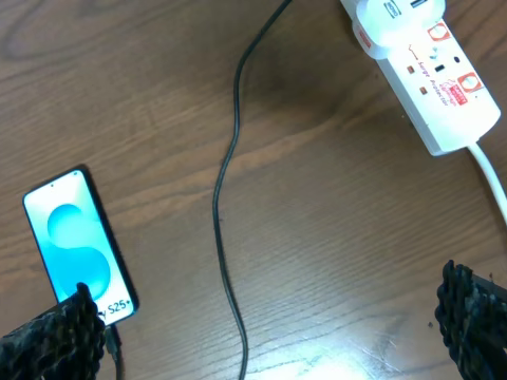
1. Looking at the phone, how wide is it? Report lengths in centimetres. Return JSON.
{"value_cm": 7.7}
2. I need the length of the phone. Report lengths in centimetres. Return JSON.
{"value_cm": 15.5}
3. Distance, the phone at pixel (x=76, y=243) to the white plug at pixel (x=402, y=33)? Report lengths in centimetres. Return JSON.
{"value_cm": 35.7}
